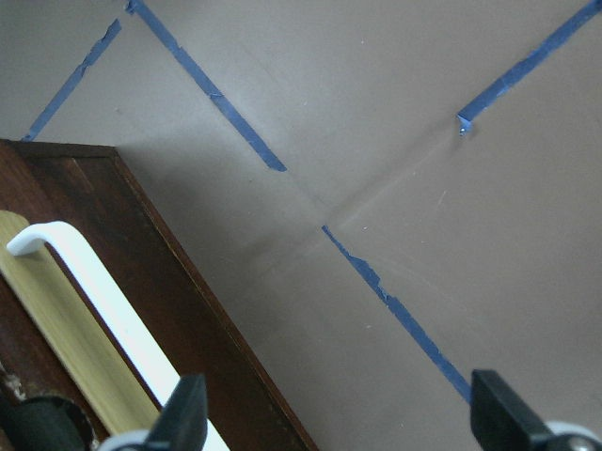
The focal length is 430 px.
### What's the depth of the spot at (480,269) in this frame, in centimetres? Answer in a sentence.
It's about 31.1 cm away.

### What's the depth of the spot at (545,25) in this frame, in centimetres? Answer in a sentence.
It's about 27.9 cm away.

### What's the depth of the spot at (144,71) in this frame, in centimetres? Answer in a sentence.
It's about 35.9 cm away.

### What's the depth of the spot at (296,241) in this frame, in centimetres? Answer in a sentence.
It's about 34.4 cm away.

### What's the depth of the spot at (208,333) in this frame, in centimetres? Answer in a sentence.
It's about 33.5 cm away.

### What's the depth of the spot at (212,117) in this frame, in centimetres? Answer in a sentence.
It's about 34.8 cm away.

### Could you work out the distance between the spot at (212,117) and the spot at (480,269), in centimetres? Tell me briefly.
Straight line: 23.5 cm.

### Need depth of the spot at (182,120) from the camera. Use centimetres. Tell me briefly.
About 35.6 cm from the camera.

